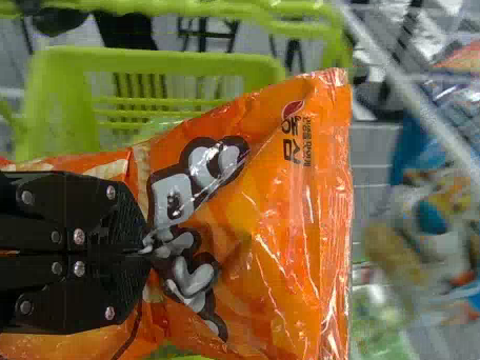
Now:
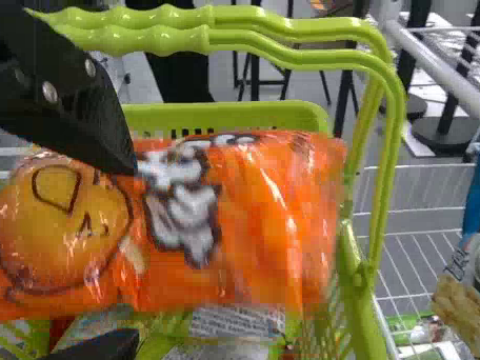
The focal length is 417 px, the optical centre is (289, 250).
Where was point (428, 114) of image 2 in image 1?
[371, 78]
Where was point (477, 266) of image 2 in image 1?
[396, 212]
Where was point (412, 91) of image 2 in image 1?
[358, 54]
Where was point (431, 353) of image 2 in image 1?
[362, 291]
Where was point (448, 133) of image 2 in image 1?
[389, 99]
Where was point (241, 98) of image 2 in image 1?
[187, 49]
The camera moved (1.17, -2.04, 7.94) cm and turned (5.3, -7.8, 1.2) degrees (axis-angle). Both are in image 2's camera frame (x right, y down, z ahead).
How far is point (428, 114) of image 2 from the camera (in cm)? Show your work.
Same point in image 1: (371, 78)
Lens distortion: small
Corrected for the turn = (371, 78) rotated by (-5.3, 7.8, -1.2) degrees = (425, 114)
Shift in x = 425 − 428 = -3 px, too small to triangulate
Estimated depth ≈ 242.6 cm
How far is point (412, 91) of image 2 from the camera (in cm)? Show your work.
Same point in image 1: (358, 54)
Lens distortion: small
Corrected for the turn = (358, 54) rotated by (-5.3, 7.8, -1.2) degrees = (410, 92)
Shift in x = 410 − 412 = -2 px, too small to triangulate
Estimated depth ≈ 260.7 cm
